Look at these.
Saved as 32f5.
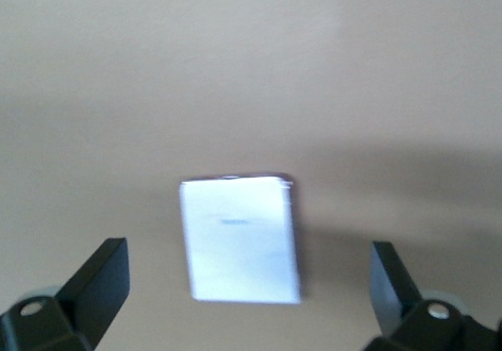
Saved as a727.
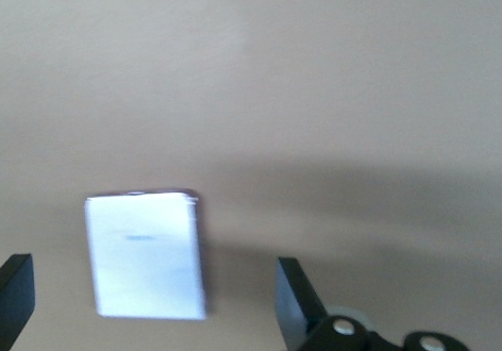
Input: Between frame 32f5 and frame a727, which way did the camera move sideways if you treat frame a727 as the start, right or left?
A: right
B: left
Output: B
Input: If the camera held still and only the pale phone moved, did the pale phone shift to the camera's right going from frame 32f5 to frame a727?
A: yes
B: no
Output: B
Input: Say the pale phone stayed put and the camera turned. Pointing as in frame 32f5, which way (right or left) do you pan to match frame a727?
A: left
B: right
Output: B
